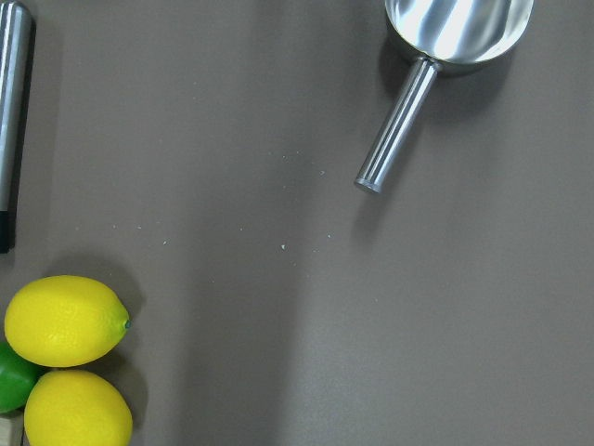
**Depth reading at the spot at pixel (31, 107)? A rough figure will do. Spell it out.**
Thirty-six centimetres.

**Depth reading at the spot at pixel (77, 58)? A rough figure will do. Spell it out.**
Thirty-six centimetres.

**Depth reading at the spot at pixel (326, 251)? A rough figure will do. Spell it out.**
Thirty-three centimetres.

